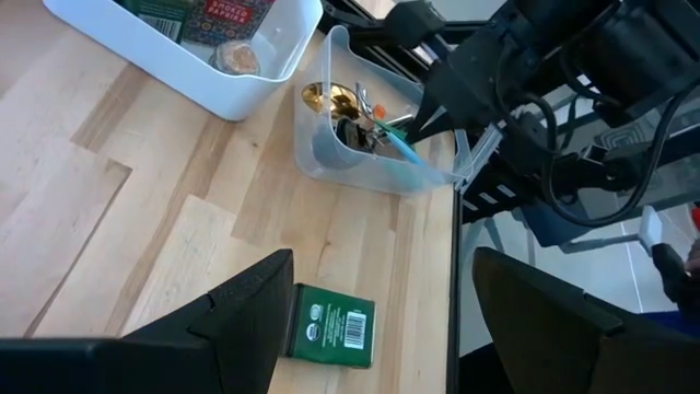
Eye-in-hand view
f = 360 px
If the white bin located at (230, 94) is the target, which direction of camera turn would correct the aim, right or left? Answer: Left.
Hooking the white bin located at (230, 94) and towing it rightward across the picture would take it which way, away from the centre or toward the centre? Answer: Toward the centre.
